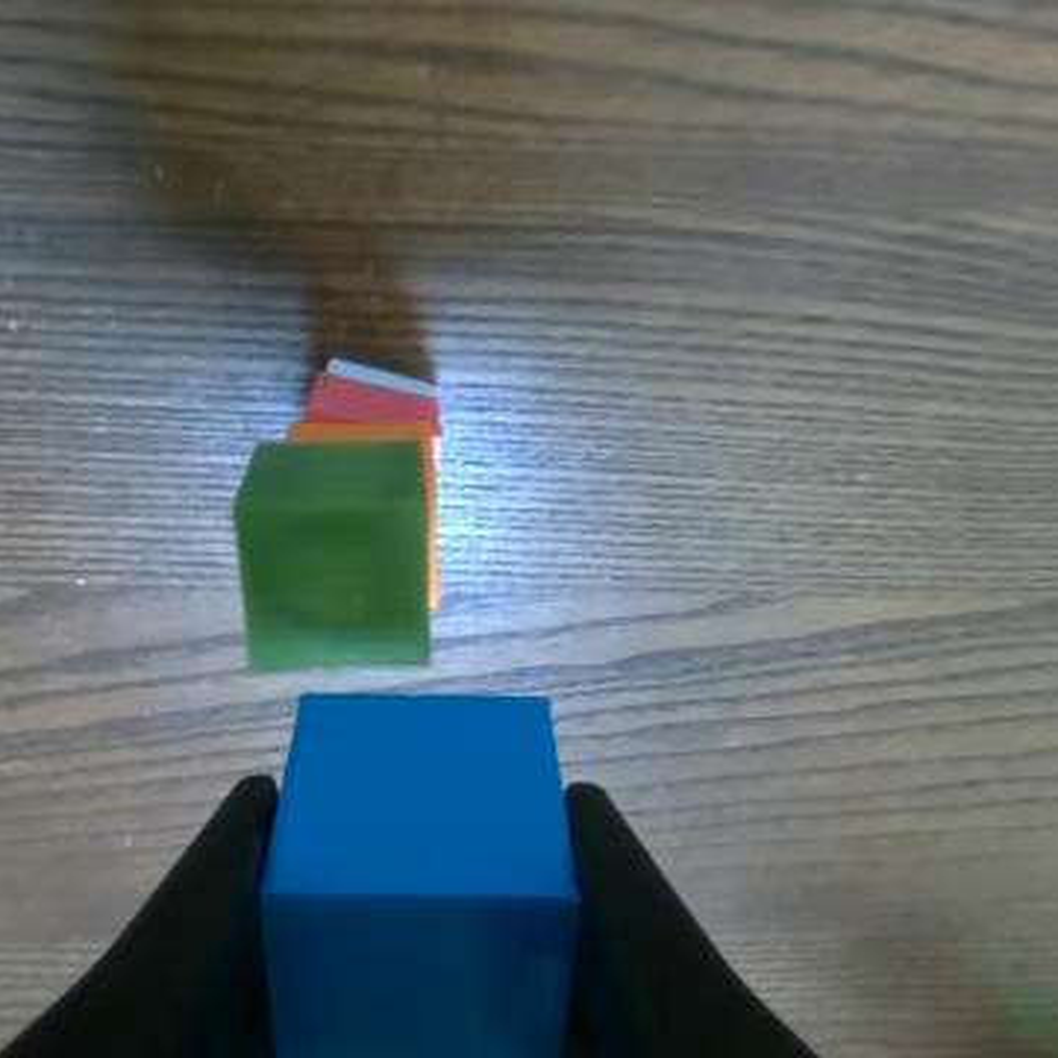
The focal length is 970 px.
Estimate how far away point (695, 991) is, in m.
0.066
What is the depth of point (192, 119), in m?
0.202
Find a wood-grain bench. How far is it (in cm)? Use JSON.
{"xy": [947, 354], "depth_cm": 22.6}
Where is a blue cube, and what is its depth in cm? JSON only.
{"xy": [418, 886], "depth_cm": 8.0}
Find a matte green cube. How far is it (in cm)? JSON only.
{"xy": [336, 553], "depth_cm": 13.4}
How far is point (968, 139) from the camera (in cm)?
20.9
